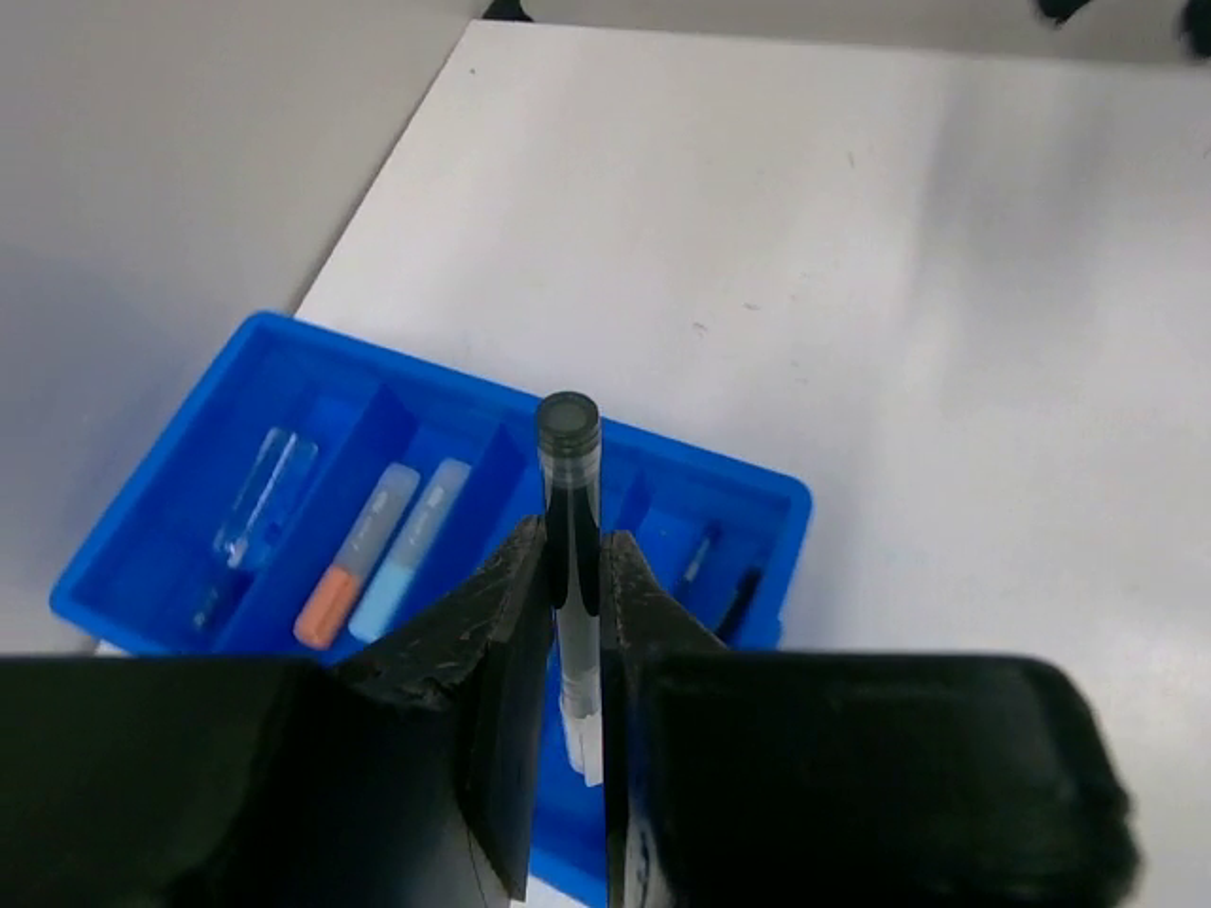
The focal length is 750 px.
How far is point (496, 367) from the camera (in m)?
0.503
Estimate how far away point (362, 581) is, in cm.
43.2
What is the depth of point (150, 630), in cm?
41.3
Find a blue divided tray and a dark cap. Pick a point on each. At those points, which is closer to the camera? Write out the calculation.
Blue divided tray: pixel (375, 405), depth ≈ 43.6 cm
Dark cap: pixel (570, 420), depth ≈ 11.5 cm
Comparison: 11.5 < 43.6
Closer to the camera: dark cap
